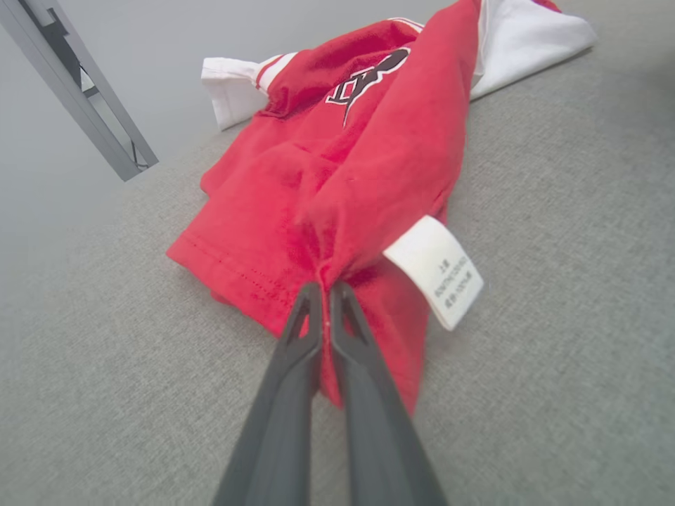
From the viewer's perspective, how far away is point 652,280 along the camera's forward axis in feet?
0.466

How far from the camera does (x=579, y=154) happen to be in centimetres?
19.1

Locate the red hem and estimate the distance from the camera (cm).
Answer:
(332,281), 10.1 cm

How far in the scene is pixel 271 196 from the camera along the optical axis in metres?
0.164

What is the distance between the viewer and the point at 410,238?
0.357ft

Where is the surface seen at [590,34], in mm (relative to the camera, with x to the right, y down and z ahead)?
(192, -166, 256)

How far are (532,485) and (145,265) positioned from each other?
0.212 m

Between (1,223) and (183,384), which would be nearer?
(183,384)

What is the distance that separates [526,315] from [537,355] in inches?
0.65

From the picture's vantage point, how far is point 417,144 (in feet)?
0.428

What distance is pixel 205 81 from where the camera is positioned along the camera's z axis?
11.34 inches

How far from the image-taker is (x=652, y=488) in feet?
0.334

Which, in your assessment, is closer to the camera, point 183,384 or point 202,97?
point 183,384

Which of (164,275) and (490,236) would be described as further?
(164,275)

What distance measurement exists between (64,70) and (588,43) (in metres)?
0.605

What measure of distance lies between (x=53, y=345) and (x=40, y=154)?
444 millimetres

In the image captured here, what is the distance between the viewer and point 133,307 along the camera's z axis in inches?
7.27

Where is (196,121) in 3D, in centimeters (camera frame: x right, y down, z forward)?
(-24.9, -23.0, 60.0)
